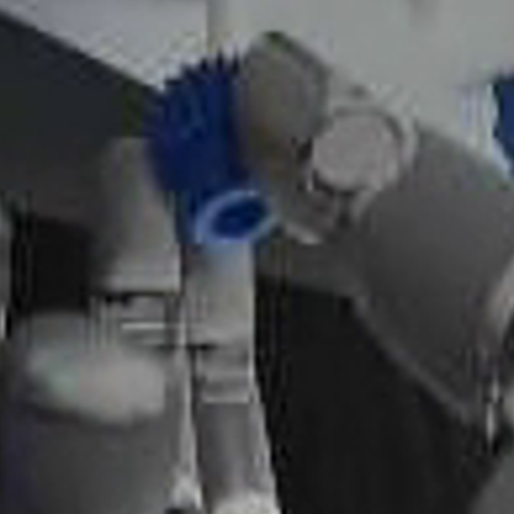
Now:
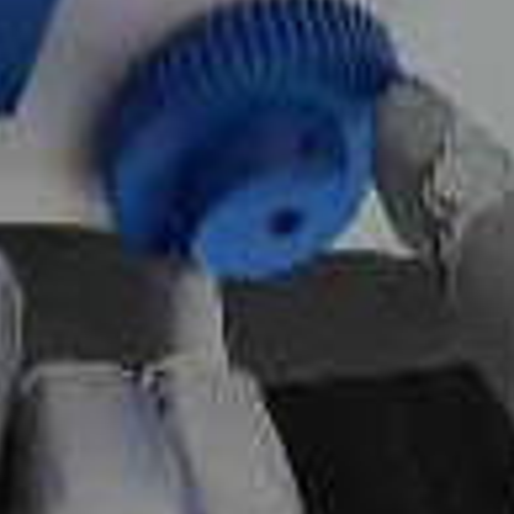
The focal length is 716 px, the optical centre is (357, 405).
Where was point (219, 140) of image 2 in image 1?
moved
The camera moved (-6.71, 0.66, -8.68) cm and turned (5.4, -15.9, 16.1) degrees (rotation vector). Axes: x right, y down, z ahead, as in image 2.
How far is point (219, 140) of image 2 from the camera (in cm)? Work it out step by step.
In image 1: it moved, so can't triangulate
Depth ≈ 11.7 cm
